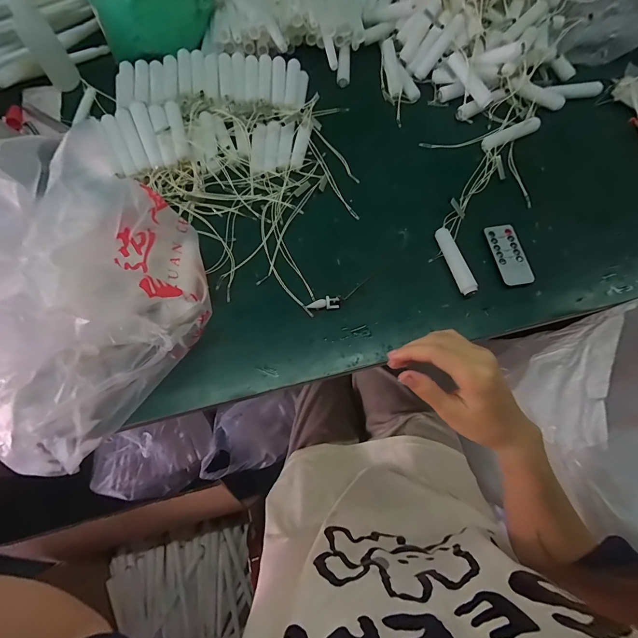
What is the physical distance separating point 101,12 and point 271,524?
0.801 meters

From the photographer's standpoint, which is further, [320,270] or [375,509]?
[375,509]

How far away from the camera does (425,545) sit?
40.9 centimetres

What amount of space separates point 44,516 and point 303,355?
124.2cm

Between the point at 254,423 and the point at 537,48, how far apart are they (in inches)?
39.58

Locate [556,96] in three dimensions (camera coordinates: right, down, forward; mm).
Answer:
(365, -342, 526)

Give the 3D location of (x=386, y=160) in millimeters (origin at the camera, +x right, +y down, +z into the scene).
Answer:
(96, -223, 484)

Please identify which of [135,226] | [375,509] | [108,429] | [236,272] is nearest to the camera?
[135,226]

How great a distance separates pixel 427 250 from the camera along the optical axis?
43.2 cm

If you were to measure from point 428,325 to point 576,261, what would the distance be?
0.220 m

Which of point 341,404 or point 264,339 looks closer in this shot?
point 264,339

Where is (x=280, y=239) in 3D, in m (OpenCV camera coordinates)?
(-0.049, -0.102, 0.436)

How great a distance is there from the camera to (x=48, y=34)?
1.612 ft

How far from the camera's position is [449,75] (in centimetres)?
51.5

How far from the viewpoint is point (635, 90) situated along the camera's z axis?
52.8 centimetres

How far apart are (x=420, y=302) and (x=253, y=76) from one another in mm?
417

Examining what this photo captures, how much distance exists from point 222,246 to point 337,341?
0.188m

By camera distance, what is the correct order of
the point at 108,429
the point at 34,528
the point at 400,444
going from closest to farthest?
the point at 108,429
the point at 400,444
the point at 34,528

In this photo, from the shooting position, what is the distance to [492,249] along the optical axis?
0.432 metres

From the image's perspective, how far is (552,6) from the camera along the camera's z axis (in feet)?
1.838

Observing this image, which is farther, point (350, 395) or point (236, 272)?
point (350, 395)

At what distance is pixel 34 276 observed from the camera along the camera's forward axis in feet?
0.736

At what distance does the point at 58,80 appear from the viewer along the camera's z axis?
1.721 feet
